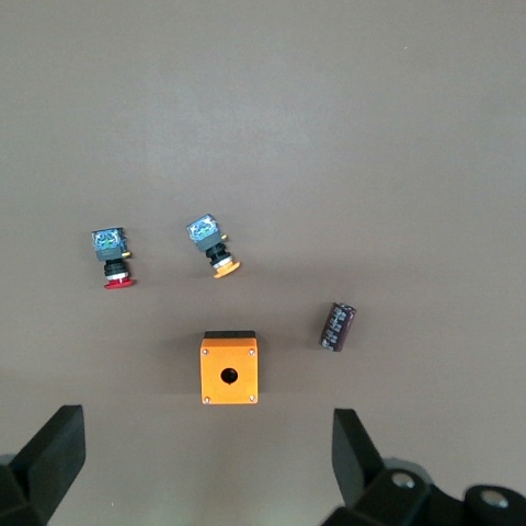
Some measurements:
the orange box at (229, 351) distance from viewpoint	0.540 m
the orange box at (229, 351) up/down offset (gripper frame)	0.093 m down
